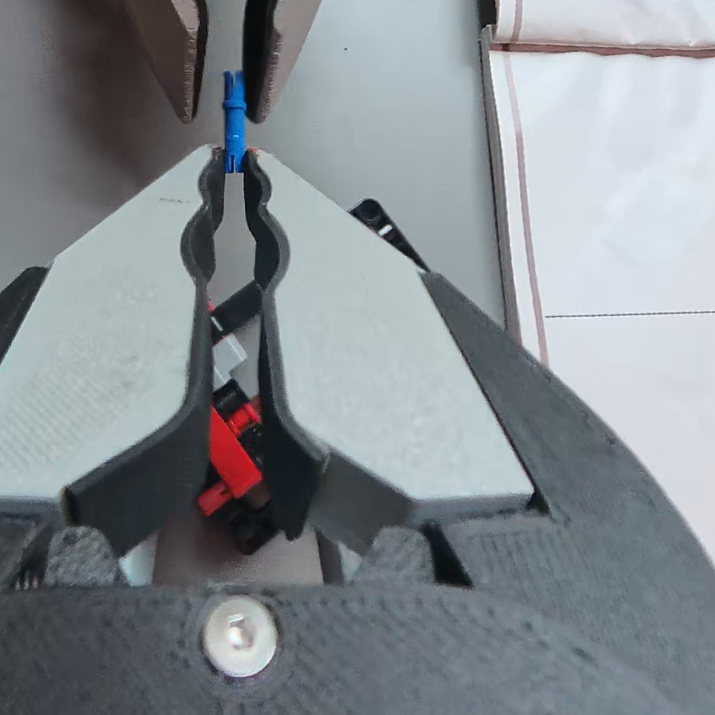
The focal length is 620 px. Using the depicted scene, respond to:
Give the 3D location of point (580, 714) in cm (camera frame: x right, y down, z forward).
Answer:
(1.5, 2.5, 5.7)

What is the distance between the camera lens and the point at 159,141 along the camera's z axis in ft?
0.544

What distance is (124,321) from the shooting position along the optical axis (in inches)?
3.25

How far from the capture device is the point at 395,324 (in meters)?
0.090

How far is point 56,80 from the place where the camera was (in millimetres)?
156

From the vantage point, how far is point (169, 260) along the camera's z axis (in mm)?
92

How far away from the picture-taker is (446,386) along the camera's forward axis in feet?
0.274

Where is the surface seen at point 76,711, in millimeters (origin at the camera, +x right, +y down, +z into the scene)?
(-22, 25, 50)

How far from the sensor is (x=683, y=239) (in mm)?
208

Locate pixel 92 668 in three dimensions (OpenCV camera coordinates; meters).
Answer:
(-0.021, 0.023, 0.052)

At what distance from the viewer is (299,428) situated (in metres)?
0.075

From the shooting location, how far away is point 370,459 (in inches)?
2.91
